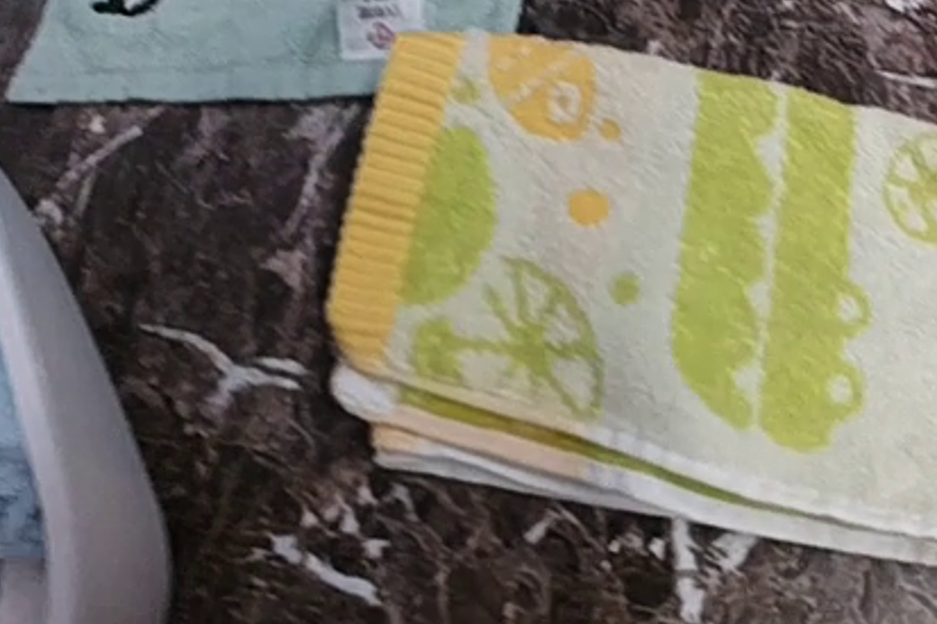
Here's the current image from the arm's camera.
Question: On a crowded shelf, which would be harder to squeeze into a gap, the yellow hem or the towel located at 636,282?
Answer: The towel.

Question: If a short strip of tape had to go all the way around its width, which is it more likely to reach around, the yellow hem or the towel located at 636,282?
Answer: The yellow hem.

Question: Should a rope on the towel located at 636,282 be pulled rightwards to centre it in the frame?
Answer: No.

